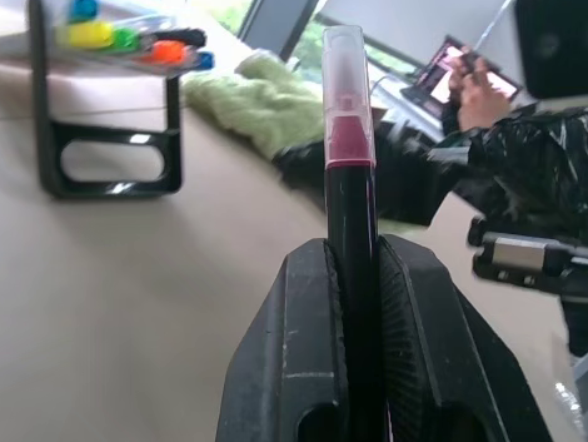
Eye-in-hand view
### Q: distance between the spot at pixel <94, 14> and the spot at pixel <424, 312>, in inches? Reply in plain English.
As the crow flies, the spot at pixel <94, 14> to the spot at pixel <424, 312> is 8.6 inches.

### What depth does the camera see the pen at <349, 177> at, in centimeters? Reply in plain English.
In camera coordinates, the pen at <349, 177> has a depth of 9.1 centimeters.

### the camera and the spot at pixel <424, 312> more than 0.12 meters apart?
no

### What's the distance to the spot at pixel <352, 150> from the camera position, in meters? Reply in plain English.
The spot at pixel <352, 150> lies at roughly 0.094 meters from the camera.

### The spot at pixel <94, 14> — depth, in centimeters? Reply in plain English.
The z-distance from the camera to the spot at pixel <94, 14> is 22.4 centimeters.

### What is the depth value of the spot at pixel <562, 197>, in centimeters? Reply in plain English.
The depth of the spot at pixel <562, 197> is 14.4 centimeters.

